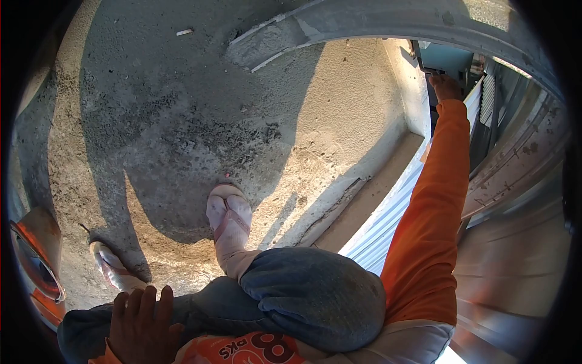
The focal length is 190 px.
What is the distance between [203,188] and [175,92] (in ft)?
0.688

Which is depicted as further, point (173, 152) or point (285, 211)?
point (285, 211)

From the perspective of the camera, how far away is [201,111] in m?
0.292

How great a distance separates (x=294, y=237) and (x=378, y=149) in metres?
0.418

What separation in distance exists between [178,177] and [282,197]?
271 millimetres

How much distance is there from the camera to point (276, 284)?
20.6 cm

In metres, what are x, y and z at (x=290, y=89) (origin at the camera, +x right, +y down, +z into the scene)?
(-0.008, -0.206, 0.354)

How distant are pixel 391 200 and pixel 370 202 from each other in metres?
0.093

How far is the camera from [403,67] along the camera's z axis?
0.404 meters

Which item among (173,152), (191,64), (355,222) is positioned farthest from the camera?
(355,222)

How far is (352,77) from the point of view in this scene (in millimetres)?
408

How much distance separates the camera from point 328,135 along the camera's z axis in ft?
1.533

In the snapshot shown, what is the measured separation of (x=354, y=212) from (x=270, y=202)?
0.305 meters

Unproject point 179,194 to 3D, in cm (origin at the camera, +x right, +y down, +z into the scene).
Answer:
(-24.6, 1.5, 34.5)

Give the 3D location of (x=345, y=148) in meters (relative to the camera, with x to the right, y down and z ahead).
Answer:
(0.148, -0.112, 0.515)

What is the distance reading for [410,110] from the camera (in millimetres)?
541

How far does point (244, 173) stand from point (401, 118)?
1.962 ft

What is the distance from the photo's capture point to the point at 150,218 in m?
0.326

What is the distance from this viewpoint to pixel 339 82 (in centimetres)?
39.9

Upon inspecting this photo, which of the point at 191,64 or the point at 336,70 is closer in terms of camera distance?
the point at 191,64

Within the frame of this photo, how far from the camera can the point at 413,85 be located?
1.431 feet

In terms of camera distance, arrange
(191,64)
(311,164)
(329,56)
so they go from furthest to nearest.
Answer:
(311,164) > (329,56) > (191,64)
